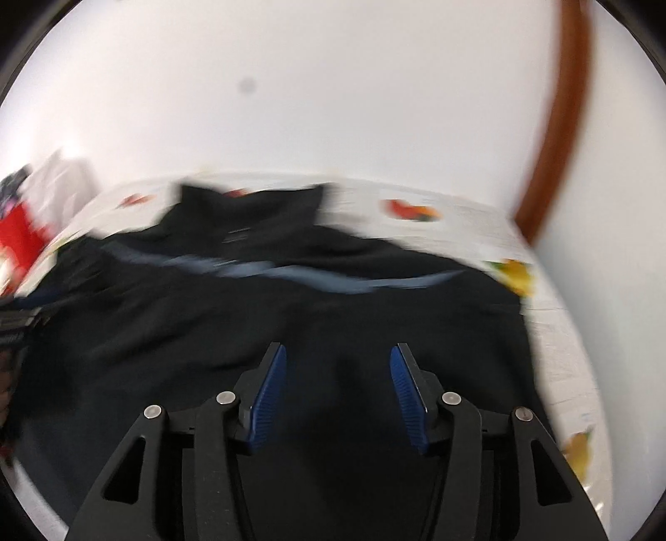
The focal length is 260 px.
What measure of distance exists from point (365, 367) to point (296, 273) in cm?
10.7

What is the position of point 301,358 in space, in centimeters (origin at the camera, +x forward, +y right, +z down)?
(17.3, -2.4, 5.3)

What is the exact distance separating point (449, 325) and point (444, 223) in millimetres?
217

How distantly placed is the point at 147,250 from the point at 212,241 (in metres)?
0.085

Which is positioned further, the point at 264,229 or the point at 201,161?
the point at 201,161

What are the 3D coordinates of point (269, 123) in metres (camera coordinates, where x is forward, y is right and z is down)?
(0.372, -0.115, -0.274)

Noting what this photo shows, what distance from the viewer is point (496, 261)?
312 millimetres

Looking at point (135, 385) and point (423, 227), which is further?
point (423, 227)

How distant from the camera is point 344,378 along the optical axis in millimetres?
165

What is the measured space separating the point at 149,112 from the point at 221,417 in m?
0.561

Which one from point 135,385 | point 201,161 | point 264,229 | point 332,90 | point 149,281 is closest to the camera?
point 135,385

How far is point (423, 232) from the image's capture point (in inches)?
13.45

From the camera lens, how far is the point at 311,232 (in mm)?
265

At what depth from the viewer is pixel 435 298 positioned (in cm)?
22.1

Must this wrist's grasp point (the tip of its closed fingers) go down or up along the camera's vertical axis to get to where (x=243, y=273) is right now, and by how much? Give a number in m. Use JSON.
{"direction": "up", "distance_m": 0.044}

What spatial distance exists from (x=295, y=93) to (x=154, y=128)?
0.301m

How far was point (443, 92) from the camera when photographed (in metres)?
0.302

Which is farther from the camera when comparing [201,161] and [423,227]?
[201,161]

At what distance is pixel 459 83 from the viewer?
0.284 m

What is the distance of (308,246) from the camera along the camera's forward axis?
0.837ft

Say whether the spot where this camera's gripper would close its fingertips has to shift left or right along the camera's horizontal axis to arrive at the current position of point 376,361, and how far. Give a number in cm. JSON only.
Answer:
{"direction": "right", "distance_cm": 2.8}

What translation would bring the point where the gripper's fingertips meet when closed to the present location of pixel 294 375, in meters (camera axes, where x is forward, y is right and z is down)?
(0.033, -0.029, 0.027)

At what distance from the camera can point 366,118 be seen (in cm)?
35.8

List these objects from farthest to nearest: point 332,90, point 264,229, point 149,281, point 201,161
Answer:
point 201,161 → point 332,90 → point 264,229 → point 149,281

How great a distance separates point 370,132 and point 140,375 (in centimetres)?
44.5

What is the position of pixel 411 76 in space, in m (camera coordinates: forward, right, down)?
(0.292, 0.119, -0.321)

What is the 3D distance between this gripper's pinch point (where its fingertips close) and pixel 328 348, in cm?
5.3
